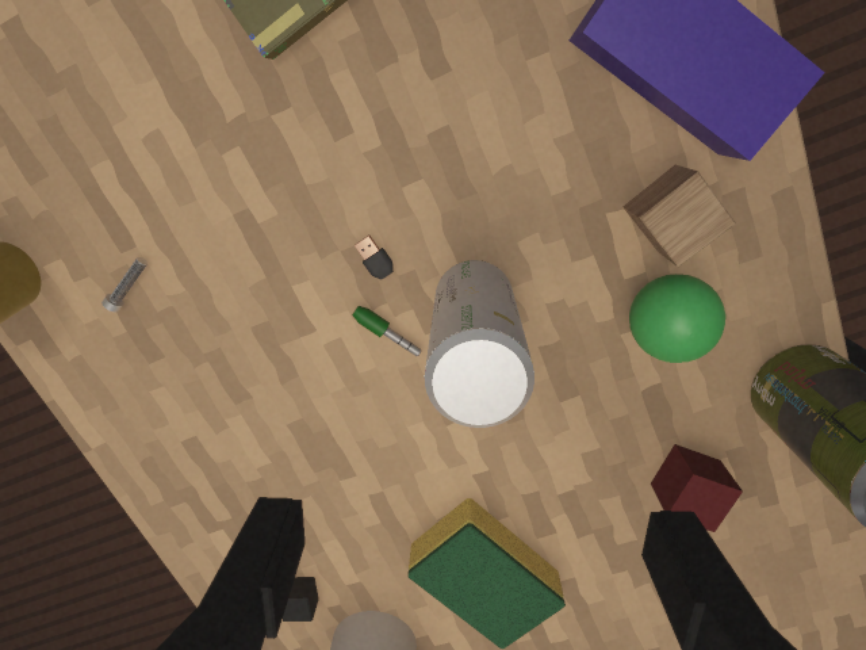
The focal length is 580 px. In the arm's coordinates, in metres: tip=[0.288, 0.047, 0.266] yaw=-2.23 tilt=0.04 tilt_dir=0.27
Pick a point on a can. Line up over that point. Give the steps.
Can: pixel (478, 348)
Going straight down, the gripper lands at: (465, 247)
Offset right in the picture ≈ 0.006 m
Offset up in the picture ≈ -0.017 m
Picture right, in the arm's axes = (cos(yaw), sin(yaw)) = (cos(-2.23), sin(-2.23)) = (-0.612, -0.790)
Picture up, in the arm's axes = (-sin(yaw), cos(yaw)) = (0.790, -0.612)
Move = offset right × picture right + offset up × picture up = 0.006 × (-0.612, -0.790) + (-0.017) × (0.790, -0.612) = (-0.017, 0.006) m
Target = tip + move = (0.288, 0.047) + (-0.017, 0.006) = (0.271, 0.053) m
Distance to move = √((-0.017)² + 0.006²) = 0.018 m
Lined up before moving (within 0.02 m)? 0.018 < 0.02, so yes
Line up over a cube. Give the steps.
Cube: pixel (679, 214)
Going straight down, the gripper lands at: (465, 247)
Offset right in the picture ≈ 0.122 m
Offset up in the picture ≈ 0.033 m
Picture right, in the arm's axes = (cos(yaw), sin(yaw)) = (cos(-2.23), sin(-2.23)) = (-0.612, -0.790)
Picture up, in the arm's axes = (-sin(yaw), cos(yaw)) = (0.790, -0.612)
Move = offset right × picture right + offset up × picture up = 0.122 × (-0.612, -0.790) + 0.033 × (0.790, -0.612) = (-0.049, -0.117) m
Target = tip + move = (0.288, 0.047) + (-0.049, -0.117) = (0.239, -0.070) m
Distance to move = √((-0.049)² + (-0.117)²) = 0.127 m
Lined up before moving (within 0.02 m)? 0.127 ≥ 0.02, so no
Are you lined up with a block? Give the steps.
Block: pixel (701, 67)
Going straight down, the gripper lands at: (465, 247)
Offset right in the picture ≈ 0.118 m
Offset up in the picture ≈ 0.110 m
Picture right, in the arm's axes = (cos(yaw), sin(yaw)) = (cos(-2.23), sin(-2.23)) = (-0.612, -0.790)
Picture up, in the arm's axes = (-sin(yaw), cos(yaw)) = (0.790, -0.612)
Move = offset right × picture right + offset up × picture up = 0.118 × (-0.612, -0.790) + 0.110 × (0.790, -0.612) = (0.015, -0.161) m
Target = tip + move = (0.288, 0.047) + (0.015, -0.161) = (0.303, -0.114) m
Distance to move = √(0.015² + (-0.161)²) = 0.162 m
Lined up (within 0.02 m)? 0.162 ≥ 0.02, so no
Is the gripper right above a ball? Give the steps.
Ball: pixel (677, 318)
Going straight down, the gripper lands at: (465, 247)
Offset right in the picture ≈ 0.126 m
Offset up in the picture ≈ -0.026 m
Picture right, in the arm's axes = (cos(yaw), sin(yaw)) = (cos(-2.23), sin(-2.23)) = (-0.612, -0.790)
Picture up, in the arm's axes = (-sin(yaw), cos(yaw)) = (0.790, -0.612)
Move = offset right × picture right + offset up × picture up = 0.126 × (-0.612, -0.790) + (-0.026) × (0.790, -0.612) = (-0.098, -0.084) m
Target = tip + move = (0.288, 0.047) + (-0.098, -0.084) = (0.190, -0.037) m
Distance to move = √((-0.098)² + (-0.084)²) = 0.129 m
Lined up (within 0.02 m)? 0.129 ≥ 0.02, so no
